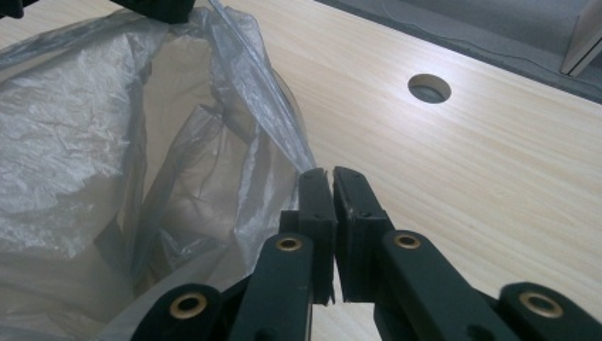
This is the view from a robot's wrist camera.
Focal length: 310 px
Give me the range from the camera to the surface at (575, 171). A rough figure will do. The surface at (575, 171) sits about 302 mm away.
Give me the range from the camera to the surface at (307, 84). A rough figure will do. The surface at (307, 84) sits about 365 mm away.
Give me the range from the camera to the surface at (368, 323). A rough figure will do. The surface at (368, 323) sits about 229 mm away.
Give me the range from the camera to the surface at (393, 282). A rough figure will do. The surface at (393, 282) sits about 63 mm away.
